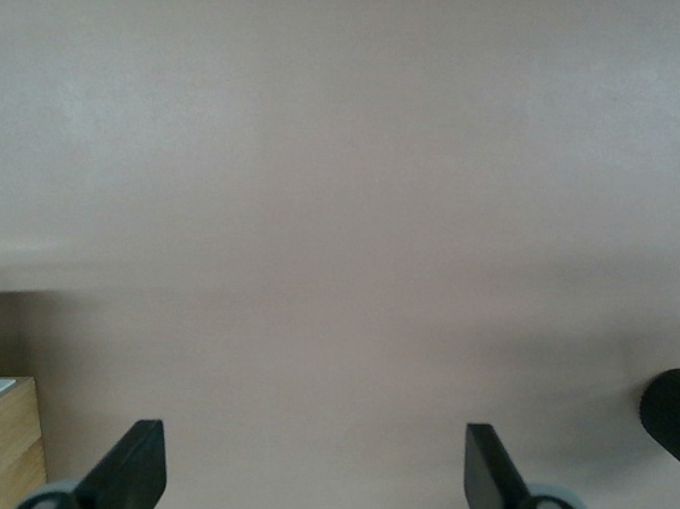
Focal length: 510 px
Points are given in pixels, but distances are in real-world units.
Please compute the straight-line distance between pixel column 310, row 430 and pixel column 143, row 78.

roughly 0.427 meters

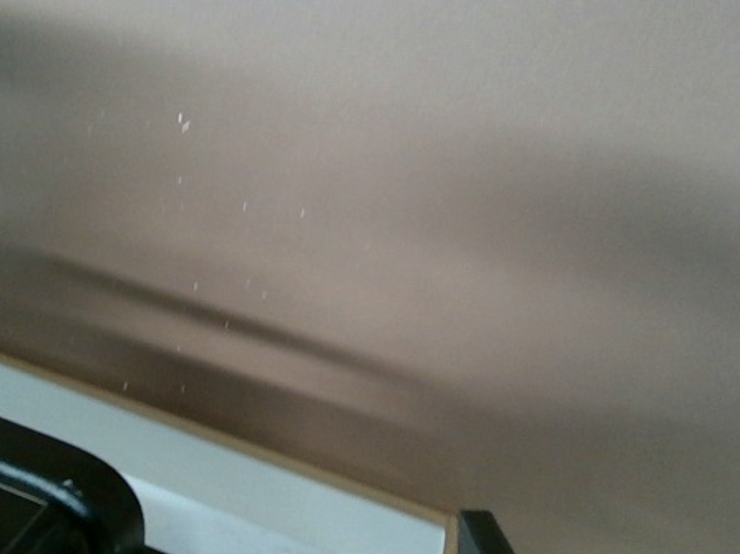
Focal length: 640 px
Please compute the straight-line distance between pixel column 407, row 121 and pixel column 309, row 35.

roughly 0.048 meters

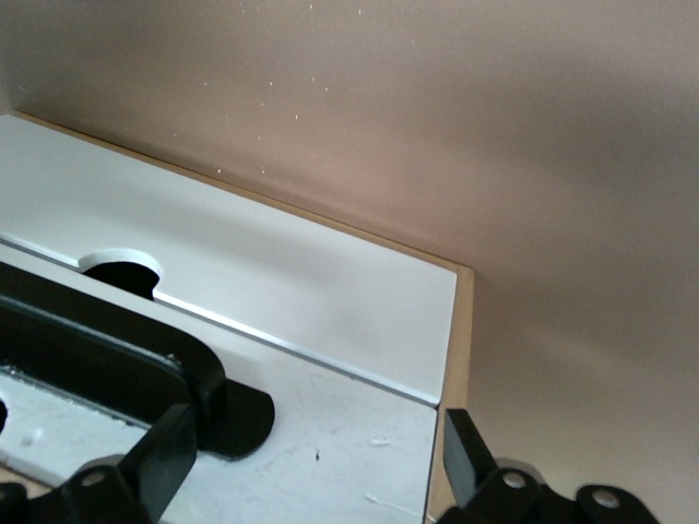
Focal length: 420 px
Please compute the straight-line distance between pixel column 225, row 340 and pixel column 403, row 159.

roughly 0.136 meters

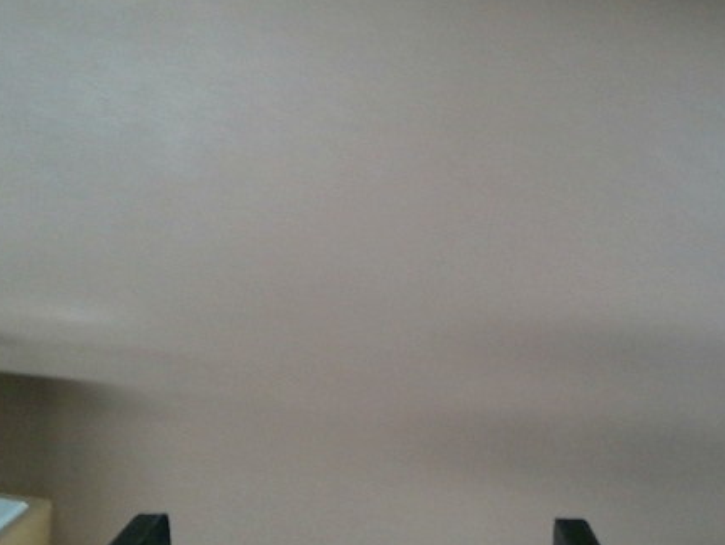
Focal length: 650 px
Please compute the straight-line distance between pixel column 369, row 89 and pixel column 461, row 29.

roughly 0.078 meters

